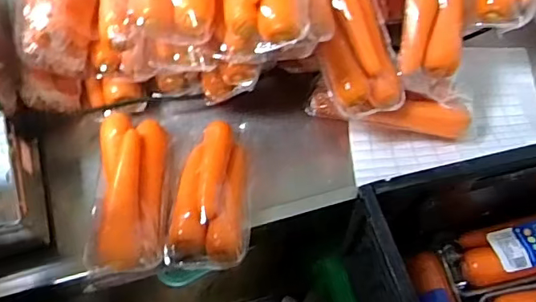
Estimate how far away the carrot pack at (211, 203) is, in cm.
62.8
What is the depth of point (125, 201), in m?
0.602
